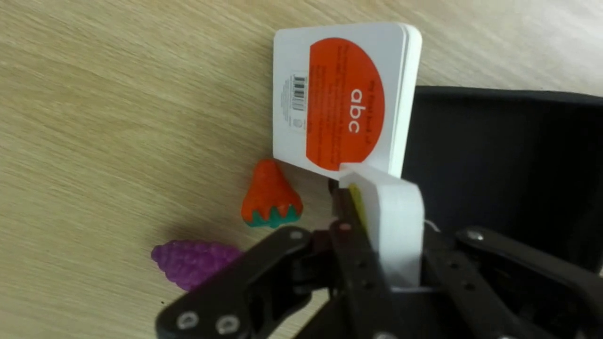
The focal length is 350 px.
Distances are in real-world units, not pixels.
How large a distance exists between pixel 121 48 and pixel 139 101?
0.122ft

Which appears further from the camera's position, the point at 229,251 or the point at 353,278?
the point at 229,251

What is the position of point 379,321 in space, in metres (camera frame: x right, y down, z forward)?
(0.017, 0.032, 0.074)

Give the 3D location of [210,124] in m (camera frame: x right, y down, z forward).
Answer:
(-0.068, -0.035, 0.259)

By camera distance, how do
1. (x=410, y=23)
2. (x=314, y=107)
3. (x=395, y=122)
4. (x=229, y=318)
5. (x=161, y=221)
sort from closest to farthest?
1. (x=229, y=318)
2. (x=395, y=122)
3. (x=314, y=107)
4. (x=410, y=23)
5. (x=161, y=221)

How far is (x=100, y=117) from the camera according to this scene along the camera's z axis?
0.252 metres

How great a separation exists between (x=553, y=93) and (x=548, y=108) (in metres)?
0.013

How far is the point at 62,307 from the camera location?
0.962 feet

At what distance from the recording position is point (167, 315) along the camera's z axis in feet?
0.277

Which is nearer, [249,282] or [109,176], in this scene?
[249,282]

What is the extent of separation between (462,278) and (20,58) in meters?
0.297

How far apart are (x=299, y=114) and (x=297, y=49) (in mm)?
39

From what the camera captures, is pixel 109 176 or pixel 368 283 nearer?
pixel 368 283

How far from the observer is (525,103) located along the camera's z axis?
26.1 cm

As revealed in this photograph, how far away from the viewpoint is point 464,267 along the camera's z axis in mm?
97

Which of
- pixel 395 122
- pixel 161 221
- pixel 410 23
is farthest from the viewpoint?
pixel 161 221

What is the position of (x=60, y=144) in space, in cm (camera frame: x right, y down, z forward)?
(-17.8, -2.0, 25.5)

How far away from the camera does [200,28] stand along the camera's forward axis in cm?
24.0

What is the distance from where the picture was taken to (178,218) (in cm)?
27.8

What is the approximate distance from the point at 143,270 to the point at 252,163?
0.429 feet

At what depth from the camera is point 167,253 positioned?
263mm

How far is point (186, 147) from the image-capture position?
0.262 m

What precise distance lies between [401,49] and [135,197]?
0.223 meters
